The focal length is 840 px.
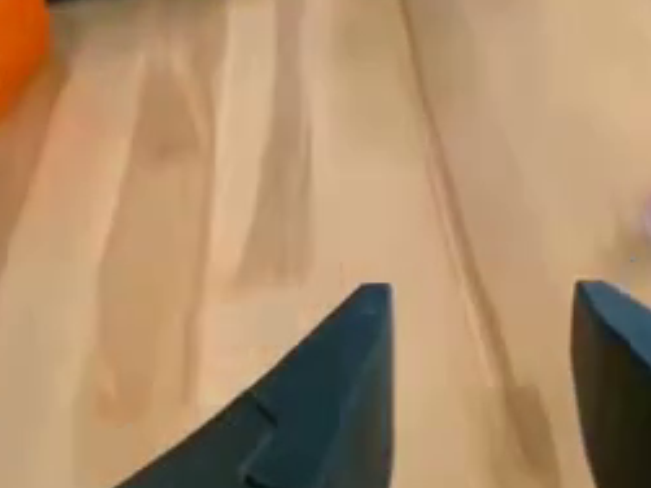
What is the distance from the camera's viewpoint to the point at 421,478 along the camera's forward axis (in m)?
0.251

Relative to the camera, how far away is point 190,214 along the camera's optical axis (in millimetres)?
363

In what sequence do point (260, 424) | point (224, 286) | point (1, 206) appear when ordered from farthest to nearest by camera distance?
1. point (1, 206)
2. point (224, 286)
3. point (260, 424)

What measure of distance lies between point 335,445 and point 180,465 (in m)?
0.011

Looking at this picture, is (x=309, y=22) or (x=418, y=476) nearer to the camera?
(x=418, y=476)

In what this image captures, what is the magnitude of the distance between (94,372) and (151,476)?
25.9 cm

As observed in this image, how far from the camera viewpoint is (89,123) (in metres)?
0.434

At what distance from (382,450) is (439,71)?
33.3cm

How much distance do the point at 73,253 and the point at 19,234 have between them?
0.033 meters

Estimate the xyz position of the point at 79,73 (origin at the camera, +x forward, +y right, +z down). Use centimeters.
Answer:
(47.3, -13.3, -9.3)

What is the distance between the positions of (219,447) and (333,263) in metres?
0.257

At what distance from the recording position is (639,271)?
0.936 feet

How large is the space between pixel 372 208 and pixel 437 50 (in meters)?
0.117

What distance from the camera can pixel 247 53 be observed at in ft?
1.483

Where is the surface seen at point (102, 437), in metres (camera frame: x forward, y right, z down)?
(0.290, -0.072, 0.062)

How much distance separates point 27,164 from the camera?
418mm

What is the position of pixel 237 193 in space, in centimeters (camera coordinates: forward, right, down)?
(36.6, -3.7, -2.2)

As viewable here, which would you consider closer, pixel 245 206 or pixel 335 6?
pixel 245 206

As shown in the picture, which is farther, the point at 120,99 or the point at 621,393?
the point at 120,99

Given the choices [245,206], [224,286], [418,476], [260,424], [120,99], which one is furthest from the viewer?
[120,99]

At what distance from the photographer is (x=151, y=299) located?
1.088 ft

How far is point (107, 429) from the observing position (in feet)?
0.959

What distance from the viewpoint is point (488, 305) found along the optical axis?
0.291 m
